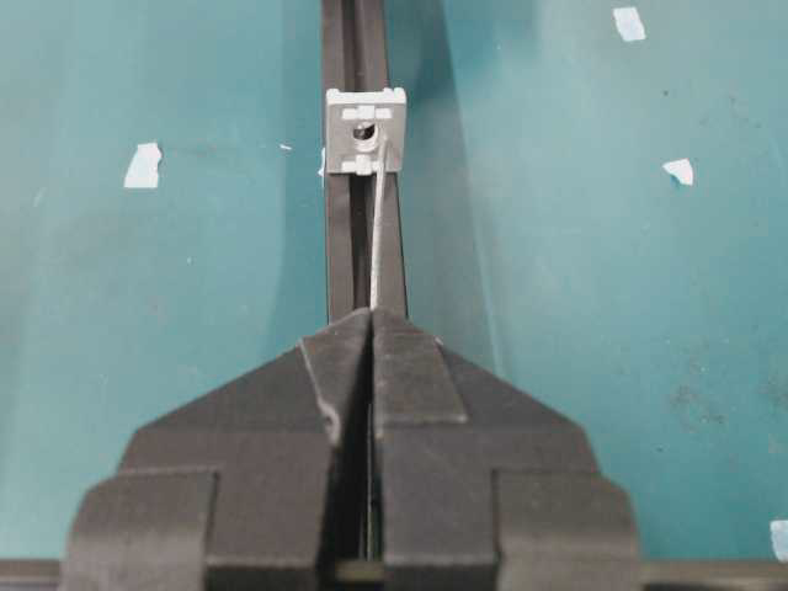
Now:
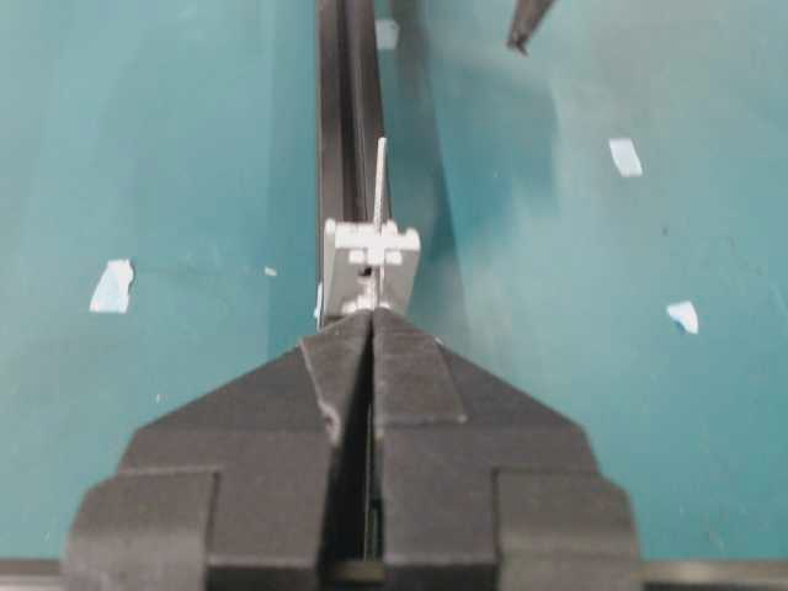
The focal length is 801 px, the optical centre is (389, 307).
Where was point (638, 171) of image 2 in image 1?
[641, 36]
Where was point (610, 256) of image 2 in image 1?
[609, 119]
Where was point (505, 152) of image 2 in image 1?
[509, 24]
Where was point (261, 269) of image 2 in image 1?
[277, 144]
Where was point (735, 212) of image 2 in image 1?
[738, 71]
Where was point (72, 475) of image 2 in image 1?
[116, 329]
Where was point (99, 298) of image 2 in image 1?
[131, 177]
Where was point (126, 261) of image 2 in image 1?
[153, 144]
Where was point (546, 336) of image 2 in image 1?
[545, 196]
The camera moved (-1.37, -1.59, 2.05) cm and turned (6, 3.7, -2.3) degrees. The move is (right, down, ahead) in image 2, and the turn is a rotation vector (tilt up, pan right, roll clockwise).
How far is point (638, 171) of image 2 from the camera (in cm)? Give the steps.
In image 1: (641, 36)
Lens distortion: small
With the camera's turn undone = (641, 36) rotated by (-6, -3.7, 2.3) degrees = (587, 139)
Parallax in x = 587 - 638 = -51 px
Pixels from centre = 587 - 389 = 198 px
Depth = (focal length * move right - pixels from centre * move ahead) / parallax = (801 * (-1.37) - 198 * 2.05) / (-51) = (-1097.37 - 405.9) / (-51) = -1503.27 / (-51) = 29.5 cm
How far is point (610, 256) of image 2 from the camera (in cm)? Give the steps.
In image 1: (609, 119)
Lens distortion: small
With the camera's turn undone = (609, 119) rotated by (-6, -3.7, 2.3) degrees = (556, 215)
Parallax in x = 556 - 610 = -54 px
Pixels from centre = 556 - 389 = 167 px
Depth = (focal length * move right - pixels from centre * move ahead) / parallax = (801 * (-1.37) - 167 * 2.05) / (-54) = (-1097.37 - 342.35) / (-54) = -1439.72 / (-54) = 26.7 cm
